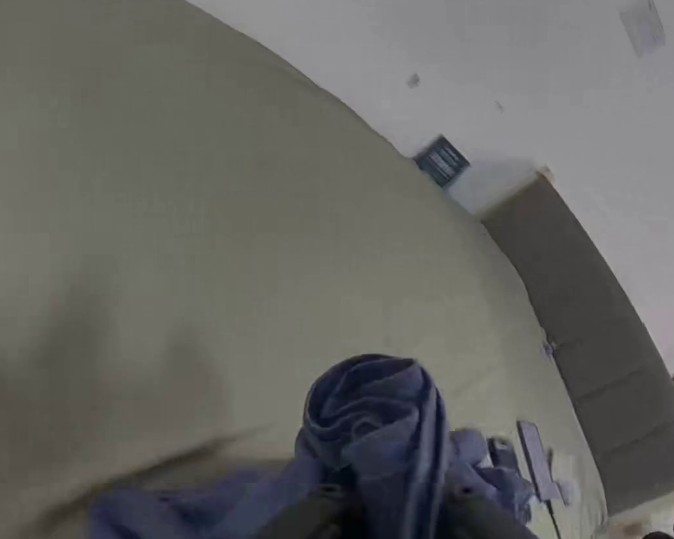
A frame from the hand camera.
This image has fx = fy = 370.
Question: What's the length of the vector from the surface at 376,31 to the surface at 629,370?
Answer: 112.2 centimetres

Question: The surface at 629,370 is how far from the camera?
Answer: 69.5 centimetres

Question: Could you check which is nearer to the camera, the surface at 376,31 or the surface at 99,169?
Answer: The surface at 99,169

